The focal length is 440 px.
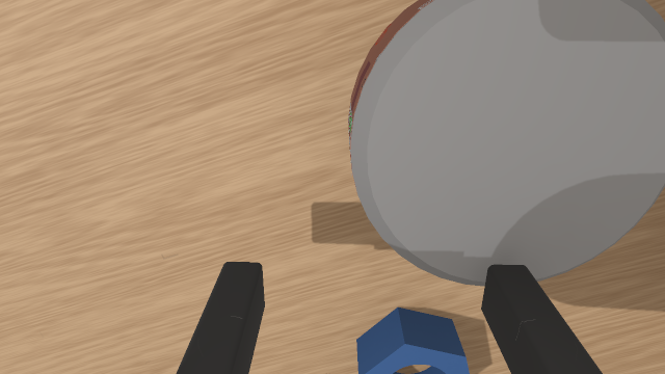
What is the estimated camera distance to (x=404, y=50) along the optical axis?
0.332 ft

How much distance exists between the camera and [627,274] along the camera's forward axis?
0.534 feet

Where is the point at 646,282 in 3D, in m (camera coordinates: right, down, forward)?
(0.117, 0.036, 0.164)

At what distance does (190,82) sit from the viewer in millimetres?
139

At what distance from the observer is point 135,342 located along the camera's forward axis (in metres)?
0.178

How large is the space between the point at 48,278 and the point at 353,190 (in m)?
0.121

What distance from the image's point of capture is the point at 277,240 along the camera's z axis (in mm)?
159

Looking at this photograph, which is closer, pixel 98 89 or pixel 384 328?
pixel 98 89

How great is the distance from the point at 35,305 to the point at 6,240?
2.9 cm

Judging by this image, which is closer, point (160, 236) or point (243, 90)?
point (243, 90)

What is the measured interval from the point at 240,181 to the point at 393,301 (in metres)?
0.074

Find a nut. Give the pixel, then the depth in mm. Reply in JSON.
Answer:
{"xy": [411, 345], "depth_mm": 151}

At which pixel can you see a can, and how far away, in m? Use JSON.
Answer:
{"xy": [510, 132], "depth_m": 0.107}

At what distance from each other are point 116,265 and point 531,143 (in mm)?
147

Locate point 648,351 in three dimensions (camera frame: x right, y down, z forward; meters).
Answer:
(0.127, 0.066, 0.176)

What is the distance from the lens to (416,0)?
0.422 ft

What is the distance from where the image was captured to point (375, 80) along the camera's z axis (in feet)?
0.346

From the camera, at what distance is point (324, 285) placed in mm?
166
